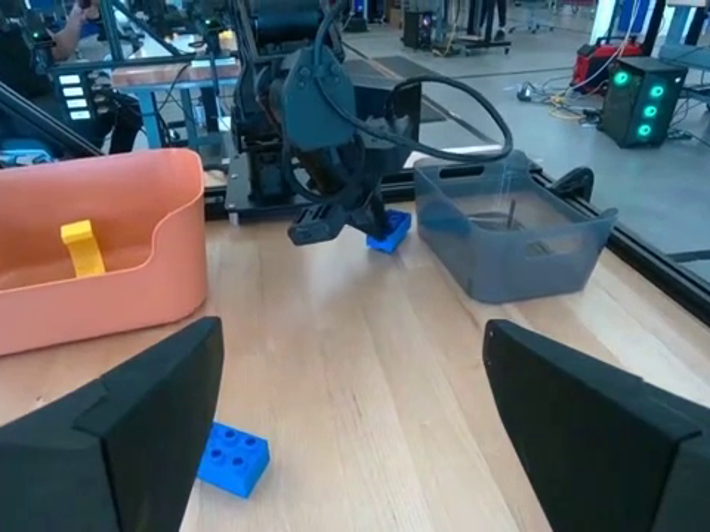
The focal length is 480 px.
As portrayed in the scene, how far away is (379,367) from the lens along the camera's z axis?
39.5 centimetres

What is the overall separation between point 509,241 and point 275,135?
12.67 inches

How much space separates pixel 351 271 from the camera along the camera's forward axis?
515 millimetres

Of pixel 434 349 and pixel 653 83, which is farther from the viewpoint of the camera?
pixel 653 83

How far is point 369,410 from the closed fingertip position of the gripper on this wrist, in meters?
0.26

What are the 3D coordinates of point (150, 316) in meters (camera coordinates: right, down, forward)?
(-0.185, 0.046, 0.416)

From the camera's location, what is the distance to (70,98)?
1659 mm

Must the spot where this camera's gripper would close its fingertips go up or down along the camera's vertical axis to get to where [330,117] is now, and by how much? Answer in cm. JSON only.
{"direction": "up", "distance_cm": 13.4}

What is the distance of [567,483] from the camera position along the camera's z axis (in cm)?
8.1

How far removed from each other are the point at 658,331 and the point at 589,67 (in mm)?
4120

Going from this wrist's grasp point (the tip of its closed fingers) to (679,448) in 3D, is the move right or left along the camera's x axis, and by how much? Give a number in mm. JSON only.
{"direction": "right", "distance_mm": 38}

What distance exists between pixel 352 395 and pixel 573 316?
222 mm

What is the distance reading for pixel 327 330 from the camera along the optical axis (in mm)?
434

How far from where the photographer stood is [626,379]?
0.08 meters

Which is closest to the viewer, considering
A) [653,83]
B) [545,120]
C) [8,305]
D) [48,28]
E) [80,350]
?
[8,305]

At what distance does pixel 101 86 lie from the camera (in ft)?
5.52

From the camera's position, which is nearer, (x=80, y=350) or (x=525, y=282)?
(x=80, y=350)

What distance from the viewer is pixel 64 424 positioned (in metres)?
0.06

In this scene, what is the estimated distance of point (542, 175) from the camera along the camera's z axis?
0.66 m

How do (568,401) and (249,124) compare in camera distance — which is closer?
(568,401)

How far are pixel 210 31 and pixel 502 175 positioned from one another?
1.57 meters

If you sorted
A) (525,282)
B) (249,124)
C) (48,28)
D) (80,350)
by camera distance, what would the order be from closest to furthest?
(80,350), (525,282), (249,124), (48,28)

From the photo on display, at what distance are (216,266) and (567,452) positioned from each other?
1.571ft

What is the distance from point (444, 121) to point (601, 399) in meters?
3.70

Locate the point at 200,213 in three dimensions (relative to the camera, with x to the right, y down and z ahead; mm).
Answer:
(-137, -46, 412)

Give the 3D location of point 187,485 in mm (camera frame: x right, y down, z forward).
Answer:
(-31, 41, 86)

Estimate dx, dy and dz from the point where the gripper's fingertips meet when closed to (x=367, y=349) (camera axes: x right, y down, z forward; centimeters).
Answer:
(1.0, 5.4, 30.3)
